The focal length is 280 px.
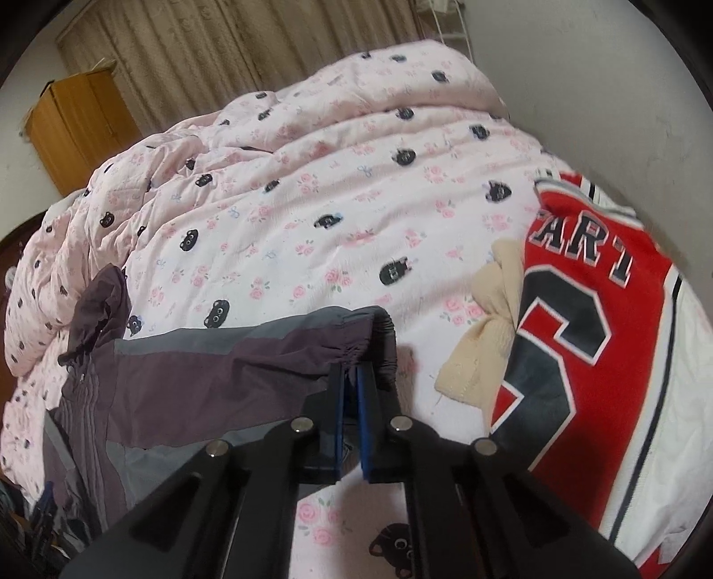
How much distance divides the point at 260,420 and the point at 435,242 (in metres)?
0.185

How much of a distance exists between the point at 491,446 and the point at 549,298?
96 mm

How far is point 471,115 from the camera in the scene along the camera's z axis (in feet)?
1.099

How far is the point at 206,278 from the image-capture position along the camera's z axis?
285 mm

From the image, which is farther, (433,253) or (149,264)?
(149,264)

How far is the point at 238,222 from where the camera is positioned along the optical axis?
0.307 metres

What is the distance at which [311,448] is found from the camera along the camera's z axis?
72 mm

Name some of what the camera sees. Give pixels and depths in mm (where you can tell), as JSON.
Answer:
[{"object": "red jersey", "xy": [592, 311]}, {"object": "cream towel", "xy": [485, 329], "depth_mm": 144}]

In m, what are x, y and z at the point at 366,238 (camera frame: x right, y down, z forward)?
(0.015, -0.054, 0.242)

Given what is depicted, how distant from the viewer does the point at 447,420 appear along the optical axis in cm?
12.9

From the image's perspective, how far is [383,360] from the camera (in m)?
0.136

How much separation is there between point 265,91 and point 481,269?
0.791 meters

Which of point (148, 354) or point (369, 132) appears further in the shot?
point (369, 132)

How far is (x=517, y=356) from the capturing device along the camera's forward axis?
0.115m

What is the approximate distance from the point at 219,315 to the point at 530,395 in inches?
10.02

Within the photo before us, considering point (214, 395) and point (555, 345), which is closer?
point (555, 345)

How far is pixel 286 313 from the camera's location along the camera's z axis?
218 millimetres

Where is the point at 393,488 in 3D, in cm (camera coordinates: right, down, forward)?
(2.2, 9.4, 11.1)
